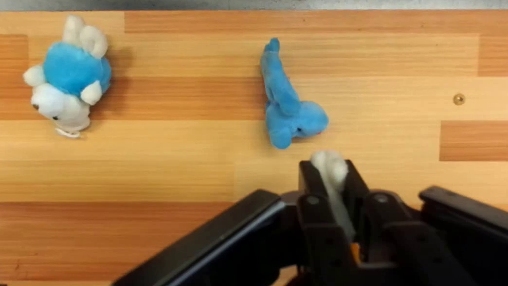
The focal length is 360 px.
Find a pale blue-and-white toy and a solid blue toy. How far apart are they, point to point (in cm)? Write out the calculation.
Pale blue-and-white toy: at (71, 74), depth ≈ 23.5 cm
Solid blue toy: at (285, 100), depth ≈ 22.0 cm
Difference in the image plane ≈ 14.1 cm
Depth difference = 23.5 - 22.0 = 1.5 cm
Straight-line distance = sqrt(difference in the image plane^2 + depth difference^2) = sqrt(14.1^2 + 1.5^2) = 14.2 cm
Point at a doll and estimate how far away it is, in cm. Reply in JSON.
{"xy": [333, 170], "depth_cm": 15.6}
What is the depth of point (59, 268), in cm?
28.6
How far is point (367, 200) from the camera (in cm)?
12.8
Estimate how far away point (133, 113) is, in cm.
27.3
